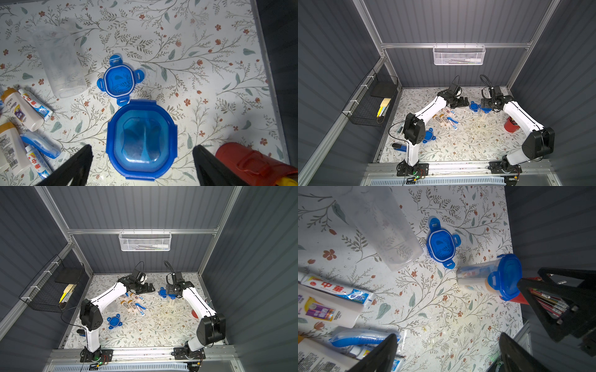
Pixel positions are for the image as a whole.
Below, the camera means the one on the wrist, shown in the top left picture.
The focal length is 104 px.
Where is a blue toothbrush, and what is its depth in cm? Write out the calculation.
Pixel: (40, 144)
Edge pixels: (23, 133), (59, 155)
Apparent size = √((59 − 23)² + (155 − 133)²) = 42 px
Physical size ≈ 10.7 cm
Depth = focal length × physical size / apparent size = 104 × 10.7 / 42 = 26.5 cm
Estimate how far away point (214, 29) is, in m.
0.299
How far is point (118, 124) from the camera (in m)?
0.135
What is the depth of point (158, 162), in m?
0.124
